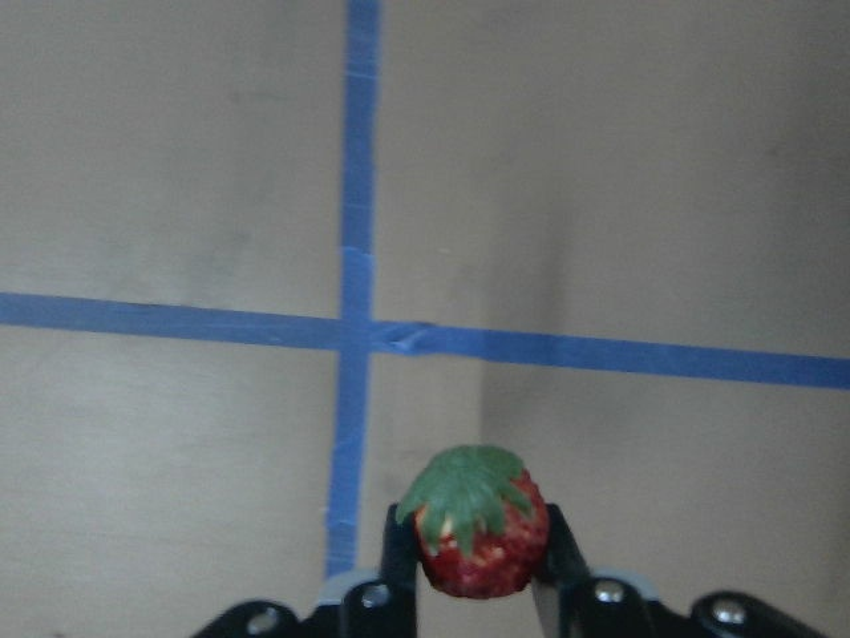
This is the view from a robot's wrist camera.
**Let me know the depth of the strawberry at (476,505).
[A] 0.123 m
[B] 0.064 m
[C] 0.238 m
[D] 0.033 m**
[A]

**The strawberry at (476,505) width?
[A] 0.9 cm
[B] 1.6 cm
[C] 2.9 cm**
[C]

